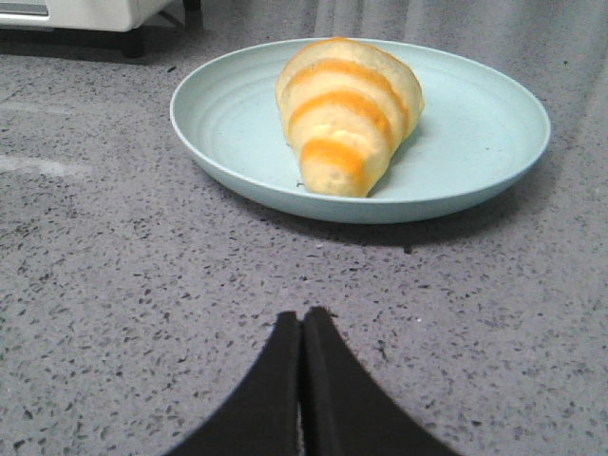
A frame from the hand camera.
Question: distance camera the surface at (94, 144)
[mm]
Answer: Somewhere near 262 mm.

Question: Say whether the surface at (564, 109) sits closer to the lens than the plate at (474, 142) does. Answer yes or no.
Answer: no

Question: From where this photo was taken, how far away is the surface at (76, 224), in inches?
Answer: I'd say 8.2 in.

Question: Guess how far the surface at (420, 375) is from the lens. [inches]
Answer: Close to 6.0 in.

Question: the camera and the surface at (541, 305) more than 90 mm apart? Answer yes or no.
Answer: yes

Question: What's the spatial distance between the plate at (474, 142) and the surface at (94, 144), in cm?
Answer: approx 21.4 cm

